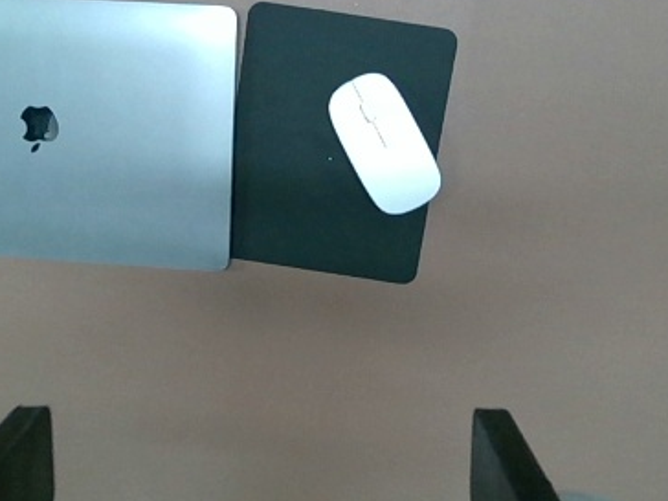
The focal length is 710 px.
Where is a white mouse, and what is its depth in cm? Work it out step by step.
Position in the image: (378, 131)
Endpoints: (352, 81), (416, 207)
Size in pixels = sqrt((416 - 352)^2 + (207 - 81)^2) = 141 px
Real size ≈ 10.8 cm
Distance from the camera = focal length * real size / size in pixels = 710 * 10.8 / 141 = 54.4 cm
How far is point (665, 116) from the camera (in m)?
0.552
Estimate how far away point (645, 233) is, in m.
0.568
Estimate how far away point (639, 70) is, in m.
0.547
